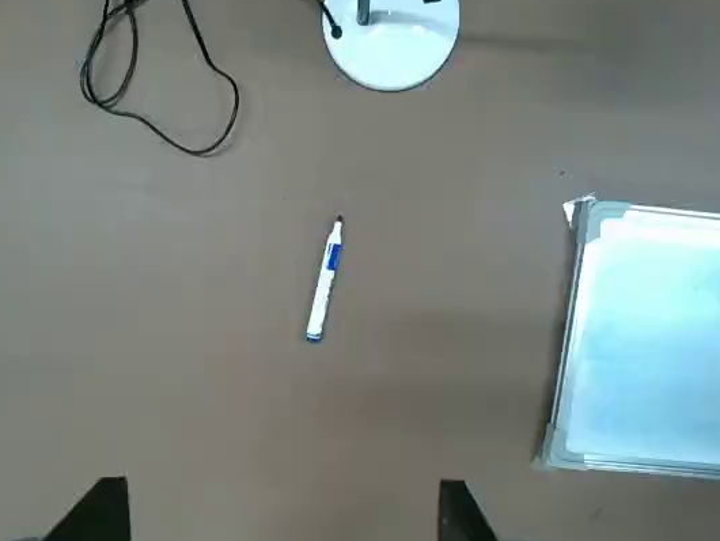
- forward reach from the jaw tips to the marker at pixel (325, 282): 40.8 centimeters
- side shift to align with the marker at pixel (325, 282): right: 1.2 centimeters
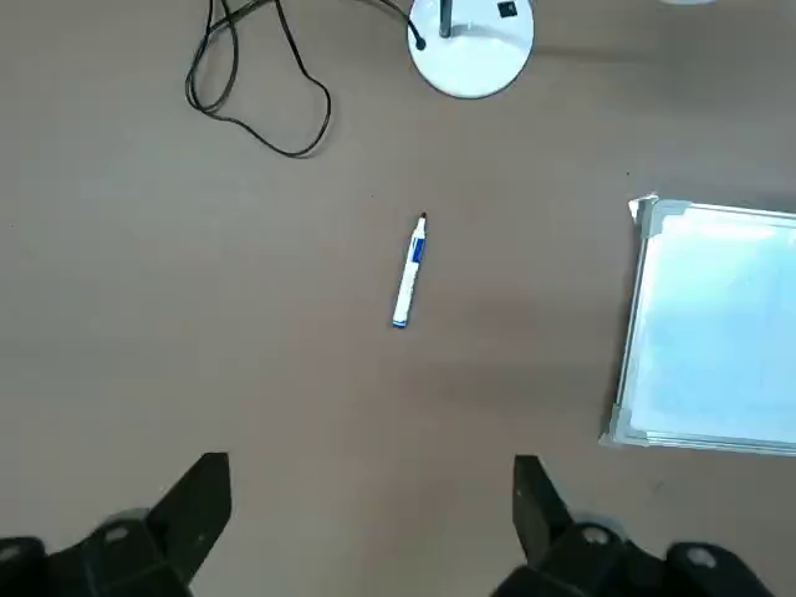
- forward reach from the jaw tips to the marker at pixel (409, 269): 40.7 centimeters
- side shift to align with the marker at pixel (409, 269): right: 1.2 centimeters
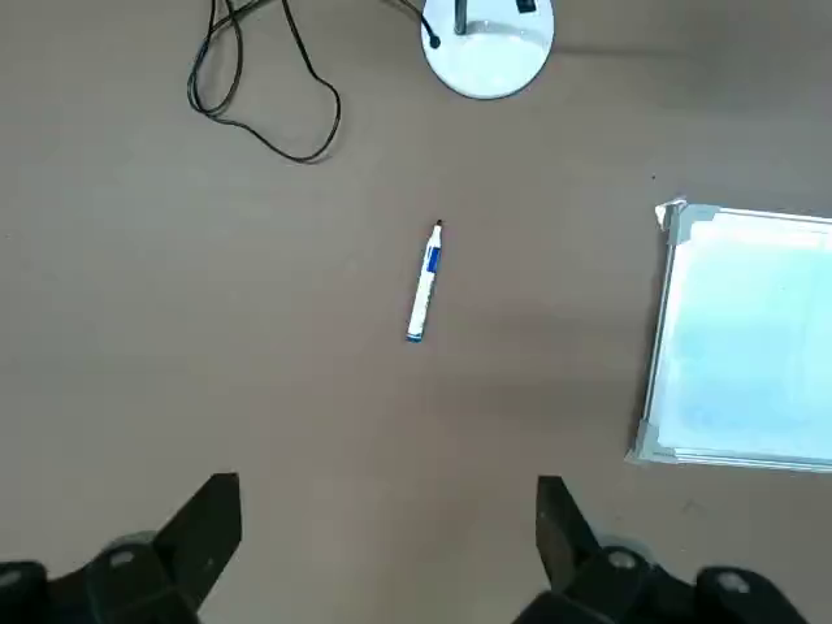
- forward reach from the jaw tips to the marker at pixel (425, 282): 40.5 centimeters
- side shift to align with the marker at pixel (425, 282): right: 1.0 centimeters
